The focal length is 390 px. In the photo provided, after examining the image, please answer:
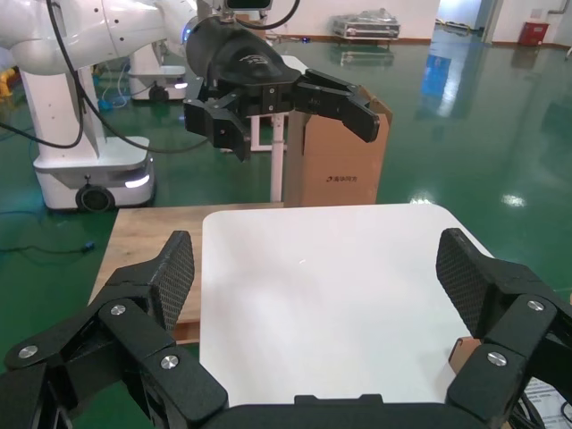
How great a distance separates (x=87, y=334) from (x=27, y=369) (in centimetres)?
1.7

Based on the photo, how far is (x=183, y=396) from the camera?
0.07 m

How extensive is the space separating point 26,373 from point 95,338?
0.02 meters

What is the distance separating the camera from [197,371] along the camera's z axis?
79 mm

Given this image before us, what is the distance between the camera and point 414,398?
51.4cm

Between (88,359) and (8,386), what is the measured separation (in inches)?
0.71

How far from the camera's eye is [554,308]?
0.10 m

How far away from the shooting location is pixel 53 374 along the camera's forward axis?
8.7 cm

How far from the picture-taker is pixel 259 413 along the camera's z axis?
6.6cm

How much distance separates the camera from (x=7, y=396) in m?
0.07

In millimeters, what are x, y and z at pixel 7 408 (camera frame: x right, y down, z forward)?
(-52, 36, 72)

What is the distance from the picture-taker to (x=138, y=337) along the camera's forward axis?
8.9cm

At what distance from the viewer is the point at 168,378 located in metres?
0.08

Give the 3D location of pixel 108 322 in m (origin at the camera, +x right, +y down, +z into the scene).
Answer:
(-0.043, 0.026, 0.095)

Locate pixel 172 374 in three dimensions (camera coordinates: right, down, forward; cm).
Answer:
(-2.3, 3.2, 7.8)
